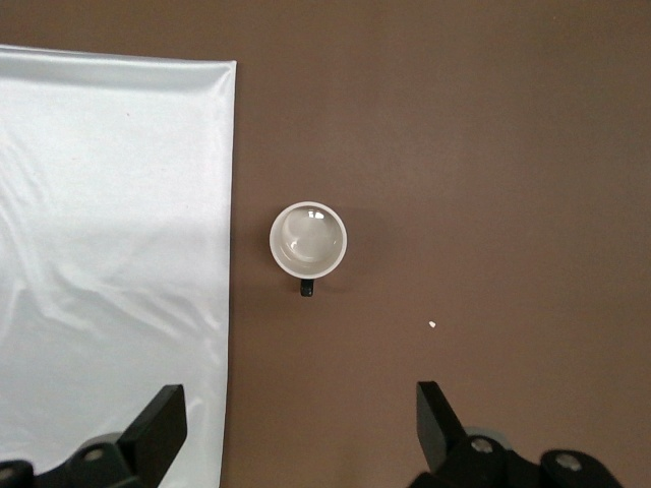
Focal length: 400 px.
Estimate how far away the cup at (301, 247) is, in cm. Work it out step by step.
Real span ≈ 10.6 cm
Edge pixels: (282, 268), (335, 214)
Apparent span = √((335 − 282)² + (268 − 214)²) = 76 px
Depth = focal length × real span ÷ apparent span = 400 × 10.6 ÷ 76 = 55.8 cm
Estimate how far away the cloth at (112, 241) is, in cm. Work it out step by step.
Real span ≈ 55.7 cm
Edge pixels: (107, 432), (117, 56)
Apparent span = √((117 − 107)² + (432 − 56)²) = 376 px
Depth = focal length × real span ÷ apparent span = 400 × 55.7 ÷ 376 = 59.3 cm
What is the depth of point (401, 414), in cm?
60.1
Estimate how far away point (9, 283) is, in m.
0.574
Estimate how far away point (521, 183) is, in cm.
55.6
